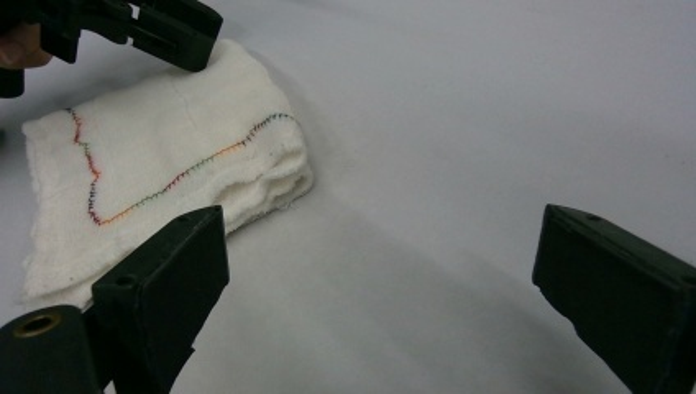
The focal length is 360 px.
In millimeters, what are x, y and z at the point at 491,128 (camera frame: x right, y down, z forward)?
(64, -30, 157)

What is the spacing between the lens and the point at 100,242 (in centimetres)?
16.3

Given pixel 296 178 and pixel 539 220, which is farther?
pixel 296 178

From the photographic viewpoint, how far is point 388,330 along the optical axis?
0.395 feet

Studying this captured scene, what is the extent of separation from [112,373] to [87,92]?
27.7cm

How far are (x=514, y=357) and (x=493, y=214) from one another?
0.05 meters

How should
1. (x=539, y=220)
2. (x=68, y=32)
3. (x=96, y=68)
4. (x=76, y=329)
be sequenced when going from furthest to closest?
(x=96, y=68)
(x=68, y=32)
(x=539, y=220)
(x=76, y=329)

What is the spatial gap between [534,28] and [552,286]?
0.518 feet

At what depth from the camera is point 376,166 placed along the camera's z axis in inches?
6.32

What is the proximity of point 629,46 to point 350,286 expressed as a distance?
0.17 metres

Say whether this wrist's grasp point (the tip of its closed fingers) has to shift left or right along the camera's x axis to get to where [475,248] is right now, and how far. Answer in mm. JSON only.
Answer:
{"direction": "right", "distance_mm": 37}

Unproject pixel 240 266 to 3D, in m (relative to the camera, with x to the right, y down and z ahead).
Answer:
(-0.044, 0.029, 0.148)

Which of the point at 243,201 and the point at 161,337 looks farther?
the point at 243,201

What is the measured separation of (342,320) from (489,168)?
0.276 feet

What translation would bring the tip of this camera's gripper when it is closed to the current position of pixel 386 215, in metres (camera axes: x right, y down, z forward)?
(0.007, 0.001, 0.033)

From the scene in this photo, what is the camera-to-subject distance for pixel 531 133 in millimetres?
150

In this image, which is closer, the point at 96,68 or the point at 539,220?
the point at 539,220

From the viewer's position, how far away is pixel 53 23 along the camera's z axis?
0.17 m

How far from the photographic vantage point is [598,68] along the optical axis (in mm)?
161

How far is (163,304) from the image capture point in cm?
6.4

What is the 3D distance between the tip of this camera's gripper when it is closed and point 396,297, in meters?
0.03

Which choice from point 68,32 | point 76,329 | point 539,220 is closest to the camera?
point 76,329

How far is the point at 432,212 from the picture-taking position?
14.1cm

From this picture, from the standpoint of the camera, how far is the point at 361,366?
4.57 inches

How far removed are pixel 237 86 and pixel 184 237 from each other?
5.40 inches

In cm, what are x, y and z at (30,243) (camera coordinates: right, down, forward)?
(-16.7, 2.5, 18.7)

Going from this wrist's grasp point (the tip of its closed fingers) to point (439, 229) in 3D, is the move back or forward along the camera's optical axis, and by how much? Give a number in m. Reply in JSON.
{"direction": "forward", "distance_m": 0.024}
